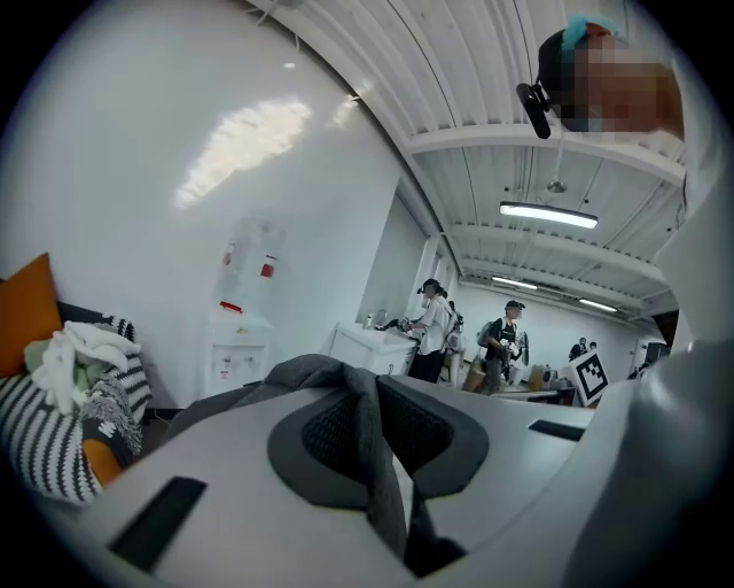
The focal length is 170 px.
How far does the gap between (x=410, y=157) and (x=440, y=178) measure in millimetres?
636

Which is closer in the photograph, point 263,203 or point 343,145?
point 263,203

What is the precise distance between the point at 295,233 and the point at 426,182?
1.800m

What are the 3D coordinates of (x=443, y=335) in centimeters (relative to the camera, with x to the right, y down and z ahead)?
(84.7, 48.9, 183.4)

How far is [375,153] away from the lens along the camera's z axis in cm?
141.7

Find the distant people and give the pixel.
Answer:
(505, 339)

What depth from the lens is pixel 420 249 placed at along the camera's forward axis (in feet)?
9.683

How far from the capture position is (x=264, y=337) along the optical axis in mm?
742

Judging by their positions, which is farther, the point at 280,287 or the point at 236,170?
the point at 280,287

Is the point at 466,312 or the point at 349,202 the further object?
the point at 466,312

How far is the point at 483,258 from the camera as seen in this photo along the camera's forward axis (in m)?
3.867

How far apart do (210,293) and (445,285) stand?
4344mm

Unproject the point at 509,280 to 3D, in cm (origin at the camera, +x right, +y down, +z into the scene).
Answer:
(350.1, -29.2, 358.5)

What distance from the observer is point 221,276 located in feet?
2.065

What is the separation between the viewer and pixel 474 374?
246.7cm

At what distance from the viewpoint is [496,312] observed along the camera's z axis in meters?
3.801

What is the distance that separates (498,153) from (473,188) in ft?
2.264

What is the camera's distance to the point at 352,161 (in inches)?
49.01
